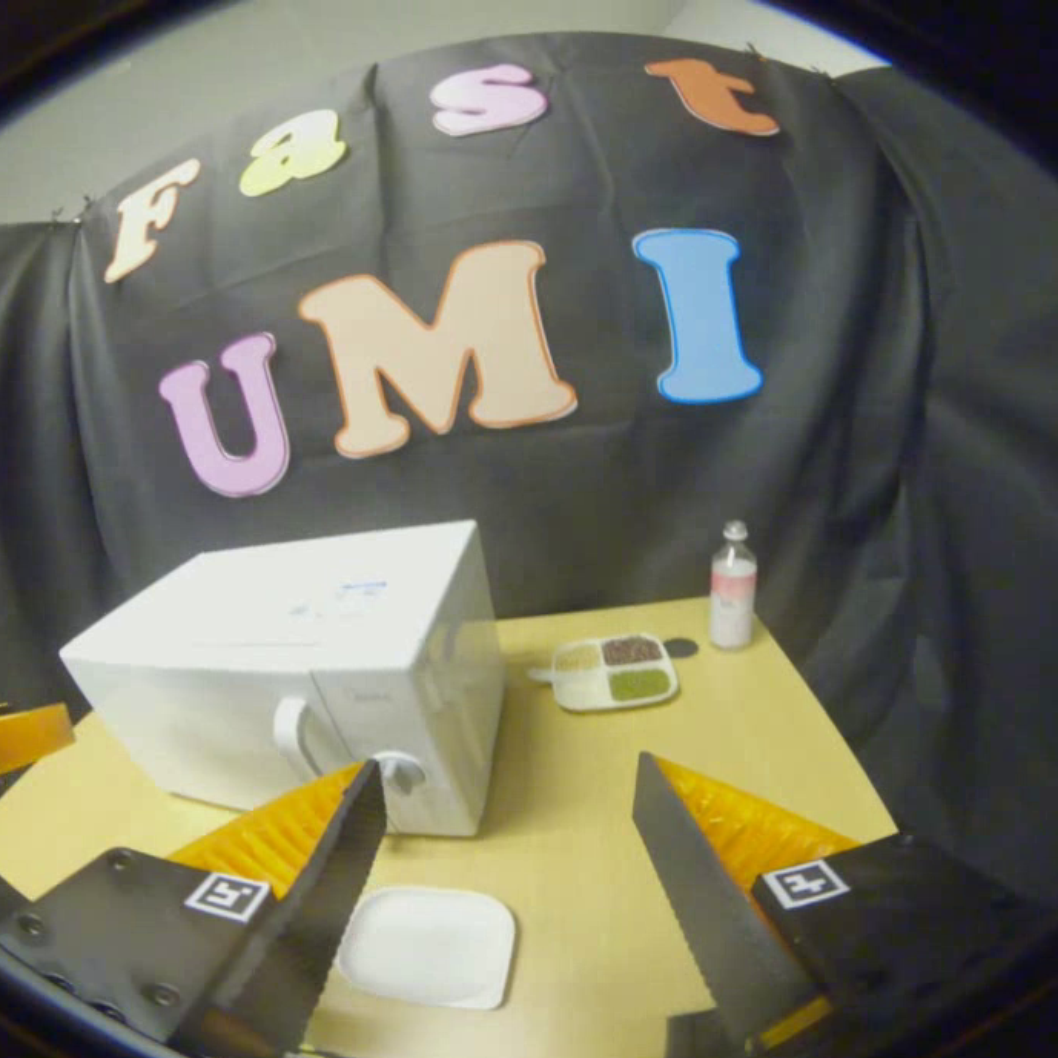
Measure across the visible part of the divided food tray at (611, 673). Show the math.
Actual size ≈ 17.2 cm
Edge pixels: (545, 681), (675, 667)
Size in the image = √((675 − 545)² + (681 − 667)²) = 131 px
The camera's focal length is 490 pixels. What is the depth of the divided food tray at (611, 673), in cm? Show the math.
Depth = focal length × actual size ÷ size in the image = 490 × 17.2 ÷ 131 = 64.3 cm
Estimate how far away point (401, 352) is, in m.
0.623
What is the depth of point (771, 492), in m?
0.643
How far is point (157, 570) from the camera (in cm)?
87.1
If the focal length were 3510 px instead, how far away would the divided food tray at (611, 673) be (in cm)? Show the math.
Depth = focal length × actual size ÷ size in the image = 3510 × 17.2 ÷ 131 = 460.9 cm
